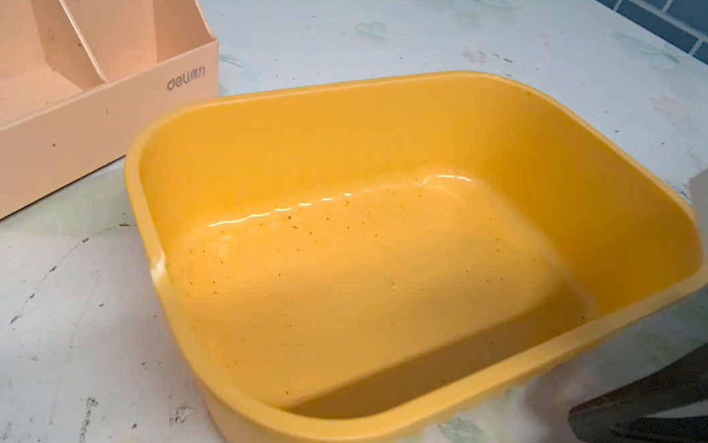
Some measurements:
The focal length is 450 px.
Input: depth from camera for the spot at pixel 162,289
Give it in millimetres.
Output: 135
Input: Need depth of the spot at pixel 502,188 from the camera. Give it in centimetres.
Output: 31.7
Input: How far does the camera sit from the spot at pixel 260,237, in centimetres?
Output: 24.6
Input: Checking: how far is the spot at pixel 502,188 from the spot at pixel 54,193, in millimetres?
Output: 274
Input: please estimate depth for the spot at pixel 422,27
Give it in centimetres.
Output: 51.2
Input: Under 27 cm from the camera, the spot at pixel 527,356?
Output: yes
